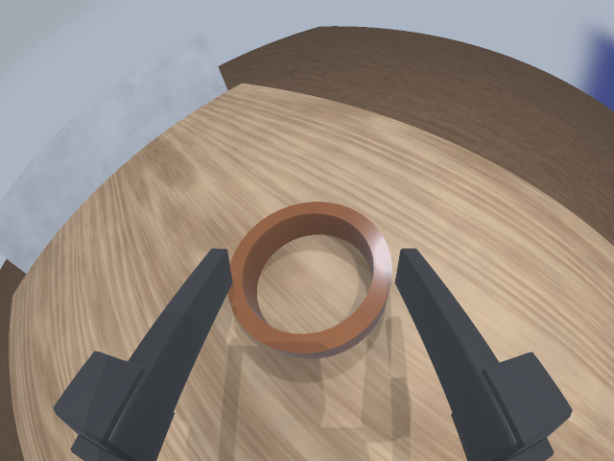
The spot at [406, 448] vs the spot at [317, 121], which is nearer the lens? spot at [406, 448]
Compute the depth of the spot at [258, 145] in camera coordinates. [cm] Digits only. 26.6
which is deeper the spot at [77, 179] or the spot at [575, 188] spot at [575, 188]
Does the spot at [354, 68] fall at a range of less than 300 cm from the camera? Yes.
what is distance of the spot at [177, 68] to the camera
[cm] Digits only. 40.5
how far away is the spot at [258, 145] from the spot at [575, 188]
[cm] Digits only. 182.8
